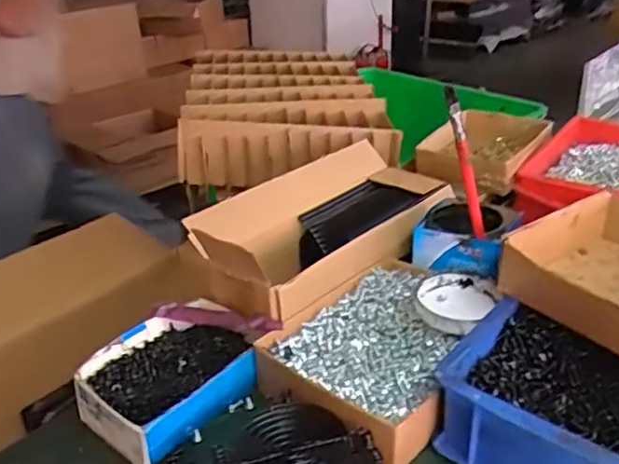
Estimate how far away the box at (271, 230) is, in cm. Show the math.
Endpoints: (209, 292), (446, 183)
True span: about 30.1 cm
Apparent span = sqrt((446 - 209)^2 + (292 - 183)^2) = 261 px
Focal length: about 620 px
Distance = focal length * true span / apparent span = 620 * 30.1 / 261 = 71.5 cm
